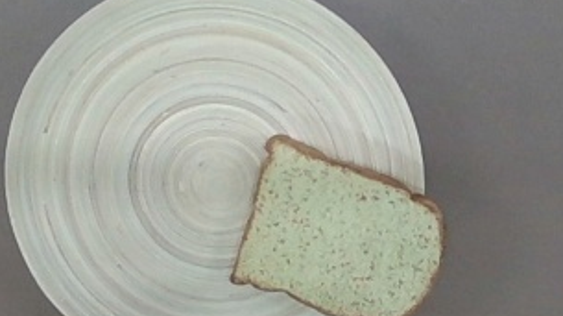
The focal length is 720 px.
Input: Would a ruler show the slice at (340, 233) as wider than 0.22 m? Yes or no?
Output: No
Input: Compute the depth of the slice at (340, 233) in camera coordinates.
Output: Maybe 0.512 m.
